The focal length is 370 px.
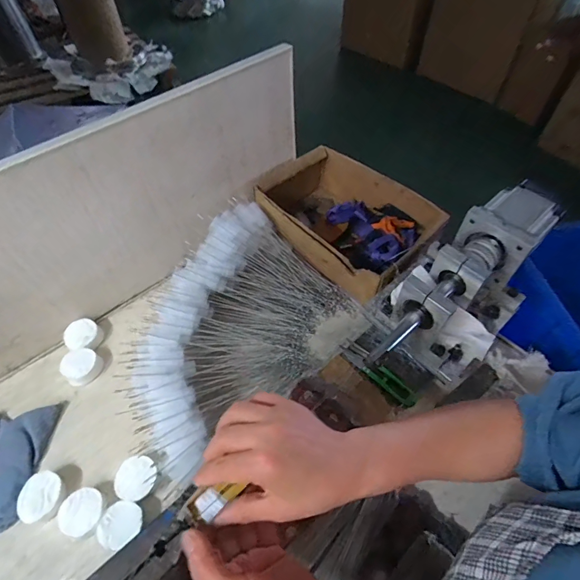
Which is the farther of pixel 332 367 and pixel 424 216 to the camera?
pixel 424 216

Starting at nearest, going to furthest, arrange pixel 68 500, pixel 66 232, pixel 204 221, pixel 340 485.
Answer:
pixel 340 485 < pixel 68 500 < pixel 66 232 < pixel 204 221

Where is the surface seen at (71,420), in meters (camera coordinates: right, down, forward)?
(-0.292, 0.175, 0.500)

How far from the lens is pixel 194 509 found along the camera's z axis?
0.31 m

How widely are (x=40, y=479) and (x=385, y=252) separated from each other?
551 millimetres

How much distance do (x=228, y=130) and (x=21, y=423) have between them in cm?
49.2

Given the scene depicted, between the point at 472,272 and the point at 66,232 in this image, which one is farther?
the point at 66,232

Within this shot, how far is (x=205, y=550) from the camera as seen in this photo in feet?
0.89

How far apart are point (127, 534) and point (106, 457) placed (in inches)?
4.06

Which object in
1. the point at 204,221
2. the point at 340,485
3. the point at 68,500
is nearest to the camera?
the point at 340,485

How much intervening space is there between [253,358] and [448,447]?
11.08 inches

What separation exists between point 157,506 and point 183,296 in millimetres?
259

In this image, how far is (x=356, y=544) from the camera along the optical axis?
40.8 centimetres

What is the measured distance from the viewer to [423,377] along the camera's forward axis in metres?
0.51

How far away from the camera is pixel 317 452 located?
29.1 cm

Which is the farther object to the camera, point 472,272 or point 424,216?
point 424,216

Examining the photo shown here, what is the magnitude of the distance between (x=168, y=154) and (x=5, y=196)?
203 mm

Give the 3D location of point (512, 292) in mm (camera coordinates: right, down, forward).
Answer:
(306, 4, 517)

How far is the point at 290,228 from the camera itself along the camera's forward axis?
0.61 metres

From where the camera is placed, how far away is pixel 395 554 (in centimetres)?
40.6

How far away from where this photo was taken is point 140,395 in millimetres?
441

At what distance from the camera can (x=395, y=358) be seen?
51.4 centimetres

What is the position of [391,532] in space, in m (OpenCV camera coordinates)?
(0.112, 0.266, 0.414)
